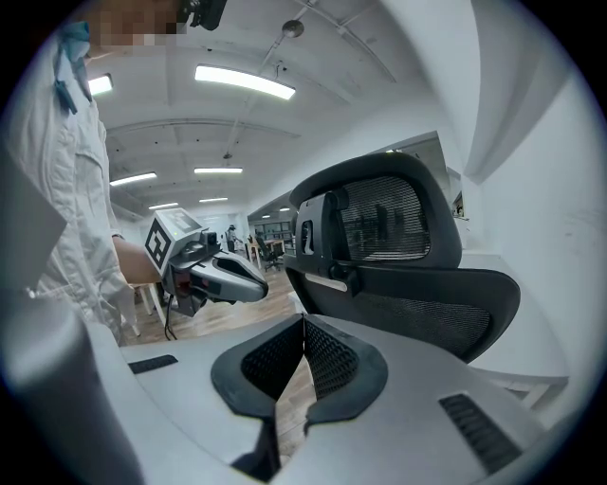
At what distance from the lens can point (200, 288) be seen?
0.153 meters

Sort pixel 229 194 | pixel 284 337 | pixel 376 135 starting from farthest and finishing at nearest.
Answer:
1. pixel 229 194
2. pixel 376 135
3. pixel 284 337

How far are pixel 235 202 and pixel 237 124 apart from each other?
10.148ft

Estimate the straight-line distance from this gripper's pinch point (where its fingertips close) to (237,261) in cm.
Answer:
13.0

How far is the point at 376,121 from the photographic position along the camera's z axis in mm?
1867

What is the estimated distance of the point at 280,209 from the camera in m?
4.706

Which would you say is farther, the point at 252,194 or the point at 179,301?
the point at 252,194

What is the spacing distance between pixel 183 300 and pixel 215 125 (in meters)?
3.704

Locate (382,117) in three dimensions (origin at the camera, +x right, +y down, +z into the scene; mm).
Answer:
(1314, -2072, 1776)

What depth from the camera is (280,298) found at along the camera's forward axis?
2.243 m

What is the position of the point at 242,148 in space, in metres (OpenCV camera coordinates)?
(-1.675, -2.521, 3.300)

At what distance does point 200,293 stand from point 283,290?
100.53 inches

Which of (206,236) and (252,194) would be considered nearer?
(206,236)

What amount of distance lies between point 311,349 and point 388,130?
2.886m

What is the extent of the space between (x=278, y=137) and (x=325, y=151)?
1387 mm

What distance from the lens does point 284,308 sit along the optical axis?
193.6cm

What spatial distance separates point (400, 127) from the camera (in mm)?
1652

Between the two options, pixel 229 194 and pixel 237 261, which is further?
pixel 229 194

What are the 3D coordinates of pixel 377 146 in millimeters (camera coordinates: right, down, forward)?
(1224, -1601, 2001)

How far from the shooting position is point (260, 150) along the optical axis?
3.555 meters

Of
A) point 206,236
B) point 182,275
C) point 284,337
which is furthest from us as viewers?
point 206,236

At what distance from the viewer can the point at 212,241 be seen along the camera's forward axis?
0.209 meters

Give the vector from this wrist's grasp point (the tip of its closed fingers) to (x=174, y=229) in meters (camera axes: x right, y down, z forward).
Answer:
(-0.166, -0.068, 0.046)

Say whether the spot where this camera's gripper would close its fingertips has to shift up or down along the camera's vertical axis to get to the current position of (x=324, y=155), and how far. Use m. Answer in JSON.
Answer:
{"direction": "up", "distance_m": 1.861}

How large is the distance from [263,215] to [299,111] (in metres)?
3.382

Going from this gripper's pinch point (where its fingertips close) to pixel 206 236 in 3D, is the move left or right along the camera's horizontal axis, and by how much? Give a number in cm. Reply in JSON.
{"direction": "left", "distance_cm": 14.5}

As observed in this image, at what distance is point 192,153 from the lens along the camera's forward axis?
2.921 metres
